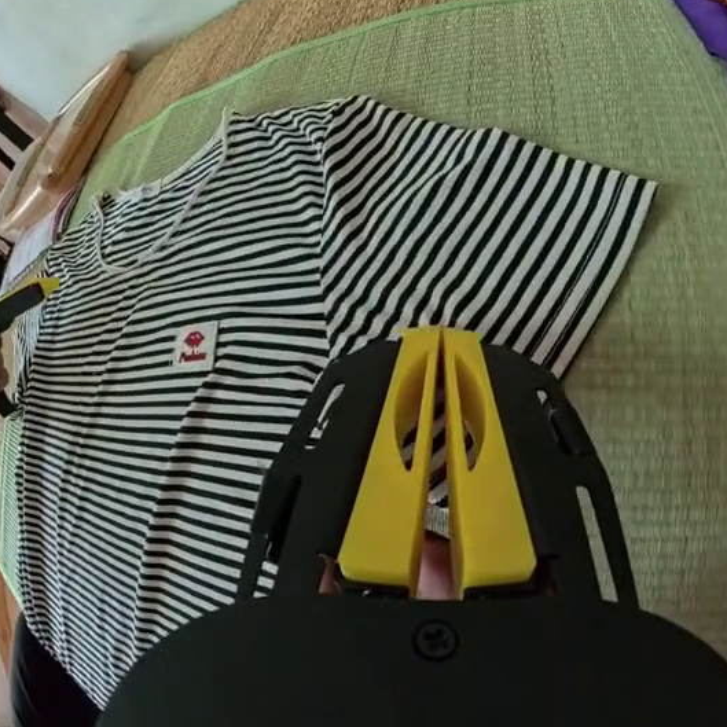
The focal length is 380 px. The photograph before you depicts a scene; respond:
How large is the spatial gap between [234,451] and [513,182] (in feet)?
0.844

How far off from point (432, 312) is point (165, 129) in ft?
1.636

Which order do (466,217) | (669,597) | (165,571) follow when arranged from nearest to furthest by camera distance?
(669,597), (466,217), (165,571)

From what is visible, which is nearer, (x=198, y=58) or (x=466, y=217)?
(x=466, y=217)

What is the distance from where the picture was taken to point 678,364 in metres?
0.149

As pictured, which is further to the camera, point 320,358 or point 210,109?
point 210,109

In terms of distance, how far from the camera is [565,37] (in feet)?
0.696

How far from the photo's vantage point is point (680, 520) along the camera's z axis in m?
0.135

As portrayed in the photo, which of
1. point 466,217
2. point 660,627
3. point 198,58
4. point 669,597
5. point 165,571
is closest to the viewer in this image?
point 660,627

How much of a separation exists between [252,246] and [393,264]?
0.133m

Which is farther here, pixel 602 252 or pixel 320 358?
pixel 320 358

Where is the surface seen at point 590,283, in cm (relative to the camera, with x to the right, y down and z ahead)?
(12.0, -4.2, 17.7)

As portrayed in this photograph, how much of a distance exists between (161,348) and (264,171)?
0.595ft

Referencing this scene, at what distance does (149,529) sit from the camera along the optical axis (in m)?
0.297

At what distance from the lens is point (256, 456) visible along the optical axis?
0.840ft

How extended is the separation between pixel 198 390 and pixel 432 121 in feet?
0.882

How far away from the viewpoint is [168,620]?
270 mm

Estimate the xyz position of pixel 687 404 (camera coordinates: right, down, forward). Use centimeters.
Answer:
(15.7, 2.3, 14.4)

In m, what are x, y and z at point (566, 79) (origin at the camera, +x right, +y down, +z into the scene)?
(0.140, -0.210, 0.207)

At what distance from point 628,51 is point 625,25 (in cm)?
4.1

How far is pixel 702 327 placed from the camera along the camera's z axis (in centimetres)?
14.5

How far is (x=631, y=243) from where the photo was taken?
168 millimetres

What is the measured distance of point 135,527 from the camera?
1.020 ft
